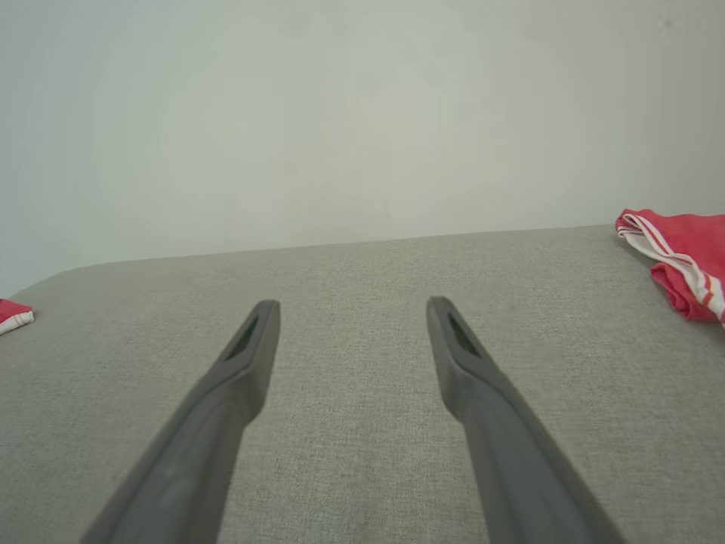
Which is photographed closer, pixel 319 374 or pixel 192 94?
pixel 319 374

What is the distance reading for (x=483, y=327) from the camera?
270mm

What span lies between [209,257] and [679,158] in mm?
651

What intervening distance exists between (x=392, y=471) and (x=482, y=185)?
478 millimetres

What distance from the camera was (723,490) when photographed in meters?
0.151

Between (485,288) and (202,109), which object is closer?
(485,288)

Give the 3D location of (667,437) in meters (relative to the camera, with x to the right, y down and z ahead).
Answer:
(0.156, 0.084, 0.177)

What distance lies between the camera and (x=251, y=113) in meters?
0.598

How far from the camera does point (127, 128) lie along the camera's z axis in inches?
25.83

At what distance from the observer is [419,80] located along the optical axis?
52.8 cm

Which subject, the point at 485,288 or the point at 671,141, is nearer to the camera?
the point at 485,288

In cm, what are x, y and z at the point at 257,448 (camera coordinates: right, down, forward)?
(-6.2, 10.4, 21.2)

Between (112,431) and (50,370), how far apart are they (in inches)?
5.06

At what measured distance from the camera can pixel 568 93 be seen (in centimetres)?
49.6

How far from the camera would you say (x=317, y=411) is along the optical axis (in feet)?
0.751

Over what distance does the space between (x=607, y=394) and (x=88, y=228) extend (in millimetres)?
918

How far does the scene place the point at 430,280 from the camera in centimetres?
34.4

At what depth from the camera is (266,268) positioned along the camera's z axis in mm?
432

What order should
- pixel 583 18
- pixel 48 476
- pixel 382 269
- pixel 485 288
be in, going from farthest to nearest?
pixel 583 18 > pixel 382 269 > pixel 485 288 > pixel 48 476

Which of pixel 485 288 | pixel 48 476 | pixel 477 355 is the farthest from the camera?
pixel 485 288

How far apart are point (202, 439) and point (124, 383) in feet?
0.895

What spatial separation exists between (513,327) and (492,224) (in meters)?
0.357

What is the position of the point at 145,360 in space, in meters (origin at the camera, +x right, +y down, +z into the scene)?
(-0.179, 0.073, 0.303)
